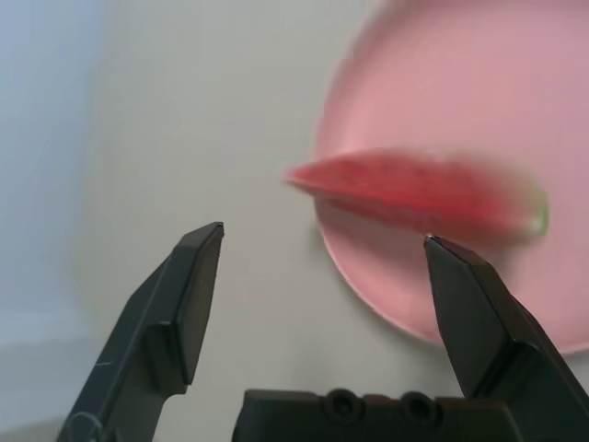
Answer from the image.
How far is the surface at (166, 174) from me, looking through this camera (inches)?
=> 15.2 in
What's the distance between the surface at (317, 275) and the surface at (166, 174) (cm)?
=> 23.3 cm
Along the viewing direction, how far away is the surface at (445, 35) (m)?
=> 0.177 m
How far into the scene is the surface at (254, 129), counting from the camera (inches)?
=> 11.2 in
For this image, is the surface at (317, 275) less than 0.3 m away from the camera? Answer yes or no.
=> yes
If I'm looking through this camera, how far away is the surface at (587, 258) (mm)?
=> 133 mm
